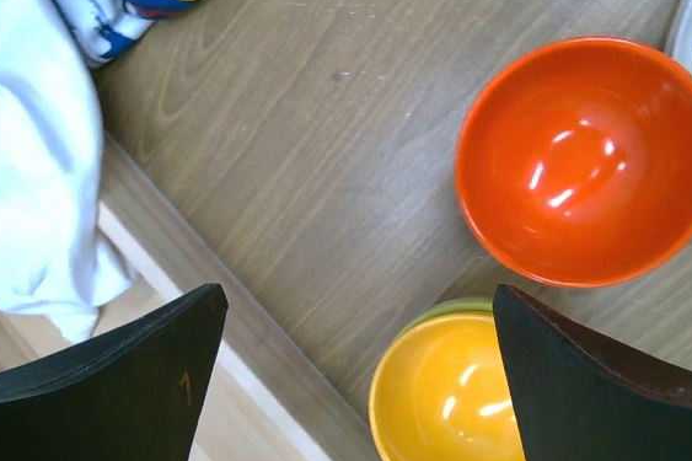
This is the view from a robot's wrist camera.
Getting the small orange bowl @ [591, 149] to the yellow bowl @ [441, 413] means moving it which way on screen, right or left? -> left
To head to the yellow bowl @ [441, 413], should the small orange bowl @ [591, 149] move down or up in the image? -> down
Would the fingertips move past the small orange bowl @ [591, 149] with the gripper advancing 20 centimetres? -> Yep
